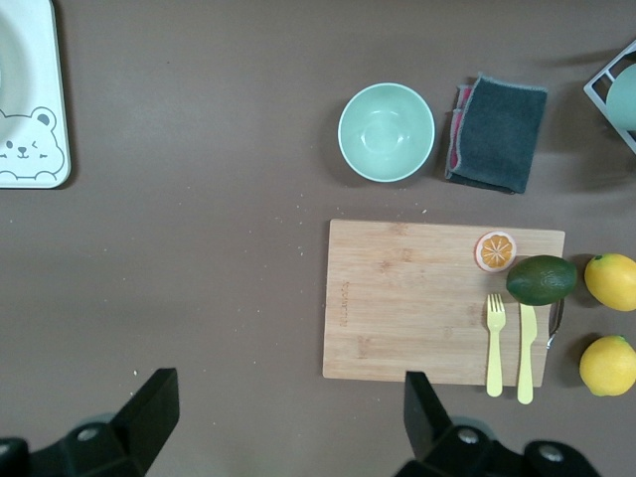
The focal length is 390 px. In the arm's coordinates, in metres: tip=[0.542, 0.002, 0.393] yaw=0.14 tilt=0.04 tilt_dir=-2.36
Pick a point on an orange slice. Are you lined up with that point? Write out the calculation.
Orange slice: at (495, 250)
Where the gripper would land: (318, 243)
Offset right in the image ≈ 0.246 m
Offset up in the image ≈ -0.010 m
Image right, in the arm's axes = (cos(yaw), sin(yaw)) = (cos(0.14), sin(0.14)) = (0.990, 0.140)
Image up, in the arm's axes = (-sin(yaw), cos(yaw)) = (-0.140, 0.990)
Move = offset right × image right + offset up × image up = 0.246 × (0.990, 0.140) + (-0.010) × (-0.140, 0.990) = (0.245, 0.025) m
Target = tip + move = (0.542, 0.002) + (0.245, 0.025) = (0.787, 0.027) m
Distance to move = √(0.245² + 0.025²) = 0.246 m
Lined up (within 0.02 m)? 0.246 ≥ 0.02, so no
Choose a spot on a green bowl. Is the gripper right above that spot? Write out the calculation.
Green bowl: at (388, 126)
Where the gripper would land: (318, 243)
Offset right in the image ≈ 0.095 m
Offset up in the image ≈ 0.158 m
Image right, in the arm's axes = (cos(yaw), sin(yaw)) = (cos(0.14), sin(0.14)) = (0.990, 0.140)
Image up, in the arm's axes = (-sin(yaw), cos(yaw)) = (-0.140, 0.990)
Move = offset right × image right + offset up × image up = 0.095 × (0.990, 0.140) + 0.158 × (-0.140, 0.990) = (0.072, 0.170) m
Target = tip + move = (0.542, 0.002) + (0.072, 0.170) = (0.614, 0.172) m
Distance to move = √(0.072² + 0.170²) = 0.185 m
Lined up (within 0.02 m)? 0.185 ≥ 0.02, so no
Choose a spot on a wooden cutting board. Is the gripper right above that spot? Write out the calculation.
Wooden cutting board: at (404, 308)
Where the gripper would land: (318, 243)
Offset right in the image ≈ 0.123 m
Offset up in the image ≈ -0.094 m
Image right, in the arm's axes = (cos(yaw), sin(yaw)) = (cos(0.14), sin(0.14)) = (0.990, 0.140)
Image up, in the arm's axes = (-sin(yaw), cos(yaw)) = (-0.140, 0.990)
Move = offset right × image right + offset up × image up = 0.123 × (0.990, 0.140) + (-0.094) × (-0.140, 0.990) = (0.135, -0.076) m
Target = tip + move = (0.542, 0.002) + (0.135, -0.076) = (0.677, -0.074) m
Distance to move = √(0.135² + (-0.076)²) = 0.155 m
Lined up (within 0.02 m)? 0.155 ≥ 0.02, so no
